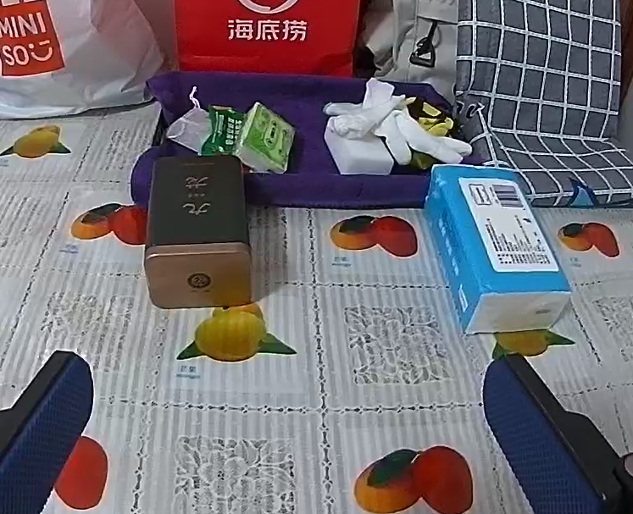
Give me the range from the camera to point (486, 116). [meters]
It's 0.607 m away.

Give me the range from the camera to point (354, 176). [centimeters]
I'd estimate 49.2 cm.

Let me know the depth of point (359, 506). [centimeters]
About 31.4 cm from the camera.

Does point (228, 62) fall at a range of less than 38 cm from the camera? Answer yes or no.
No

